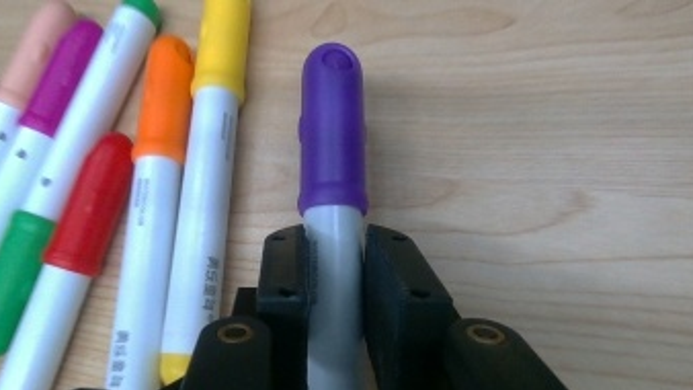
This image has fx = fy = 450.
Would the orange-red cap at <165, 107> be on the left or right hand side of a person facing the camera head-on?
right
Which direction, right or left, would a camera pan that heads toward the orange-red cap at <165, 107>?
left
